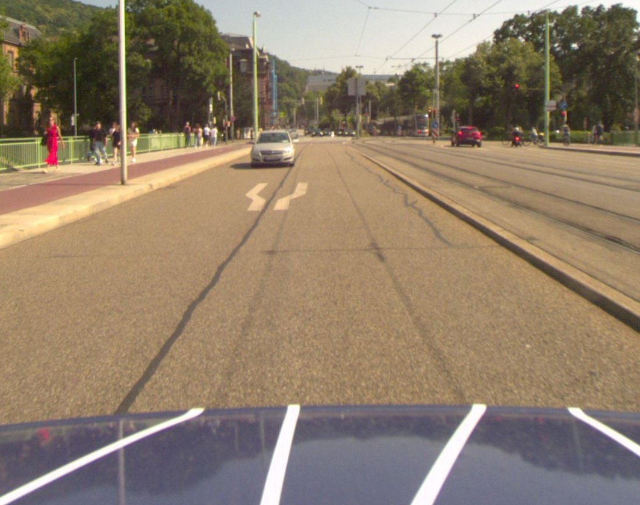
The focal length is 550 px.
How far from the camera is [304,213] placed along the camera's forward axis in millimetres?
10755

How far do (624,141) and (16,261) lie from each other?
41130 mm

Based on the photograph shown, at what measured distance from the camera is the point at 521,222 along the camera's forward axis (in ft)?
29.2

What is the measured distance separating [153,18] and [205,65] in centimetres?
1078

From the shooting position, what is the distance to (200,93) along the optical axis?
237 ft

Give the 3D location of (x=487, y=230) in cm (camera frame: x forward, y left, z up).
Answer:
(826, -242, 36)

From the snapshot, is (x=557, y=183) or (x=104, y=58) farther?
(x=104, y=58)

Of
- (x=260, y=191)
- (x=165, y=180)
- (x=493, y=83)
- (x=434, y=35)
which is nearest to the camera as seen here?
(x=260, y=191)

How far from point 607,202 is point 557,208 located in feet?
4.57

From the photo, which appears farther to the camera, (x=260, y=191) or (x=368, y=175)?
(x=368, y=175)

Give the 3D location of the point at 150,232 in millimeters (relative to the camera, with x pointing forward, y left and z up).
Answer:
(9112, 2835, 361)

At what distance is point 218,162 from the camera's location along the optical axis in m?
23.5

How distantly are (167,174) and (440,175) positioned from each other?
868 cm

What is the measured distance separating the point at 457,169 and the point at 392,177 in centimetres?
305

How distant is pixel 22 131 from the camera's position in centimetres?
6718

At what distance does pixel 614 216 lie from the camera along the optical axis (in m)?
9.35

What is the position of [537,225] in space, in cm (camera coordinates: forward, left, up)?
(866, -331, 46)

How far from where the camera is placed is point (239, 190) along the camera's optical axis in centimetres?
1464

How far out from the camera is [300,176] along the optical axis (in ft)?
60.0

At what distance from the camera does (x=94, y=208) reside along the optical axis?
10482mm

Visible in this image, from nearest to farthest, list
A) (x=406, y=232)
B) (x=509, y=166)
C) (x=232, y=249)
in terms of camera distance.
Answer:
(x=232, y=249) < (x=406, y=232) < (x=509, y=166)

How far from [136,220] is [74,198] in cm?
257

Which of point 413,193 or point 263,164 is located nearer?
point 413,193
